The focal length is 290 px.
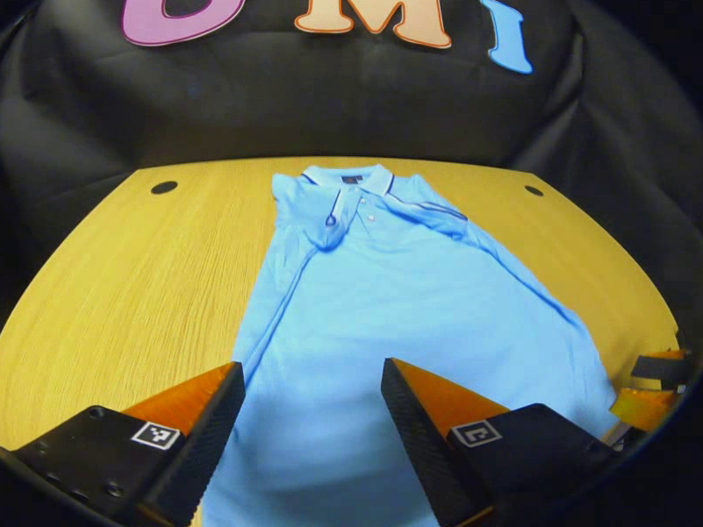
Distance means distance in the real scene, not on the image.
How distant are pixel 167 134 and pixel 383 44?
493mm

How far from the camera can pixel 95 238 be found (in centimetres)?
27.4

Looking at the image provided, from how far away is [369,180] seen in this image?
44.1cm

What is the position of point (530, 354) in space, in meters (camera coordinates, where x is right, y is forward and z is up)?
(0.169, 0.209, -0.096)

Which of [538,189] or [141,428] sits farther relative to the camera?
[538,189]

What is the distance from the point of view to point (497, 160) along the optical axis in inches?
24.30

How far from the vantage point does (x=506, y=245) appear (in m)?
0.351

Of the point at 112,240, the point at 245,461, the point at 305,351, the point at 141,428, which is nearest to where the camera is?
the point at 141,428

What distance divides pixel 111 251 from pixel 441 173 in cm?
59.5

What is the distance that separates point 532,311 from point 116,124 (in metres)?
0.797

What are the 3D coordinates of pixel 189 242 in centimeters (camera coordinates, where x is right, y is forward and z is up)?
(-19.4, 29.6, 2.8)

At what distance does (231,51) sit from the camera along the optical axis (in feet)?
1.121

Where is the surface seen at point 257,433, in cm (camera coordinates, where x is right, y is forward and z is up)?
(-5.8, 14.8, -13.1)

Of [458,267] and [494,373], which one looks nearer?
[494,373]

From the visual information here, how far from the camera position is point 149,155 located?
17.67 inches

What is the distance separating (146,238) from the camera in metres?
0.291

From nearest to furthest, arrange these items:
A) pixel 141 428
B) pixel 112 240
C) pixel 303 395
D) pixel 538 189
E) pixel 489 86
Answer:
pixel 141 428, pixel 303 395, pixel 112 240, pixel 489 86, pixel 538 189

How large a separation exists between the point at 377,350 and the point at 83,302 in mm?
305

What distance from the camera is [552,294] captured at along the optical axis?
280 millimetres

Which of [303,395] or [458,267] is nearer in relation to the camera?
[303,395]

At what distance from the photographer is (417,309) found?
0.248m

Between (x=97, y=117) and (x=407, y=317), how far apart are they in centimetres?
71.8

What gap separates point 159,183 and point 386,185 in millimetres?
421
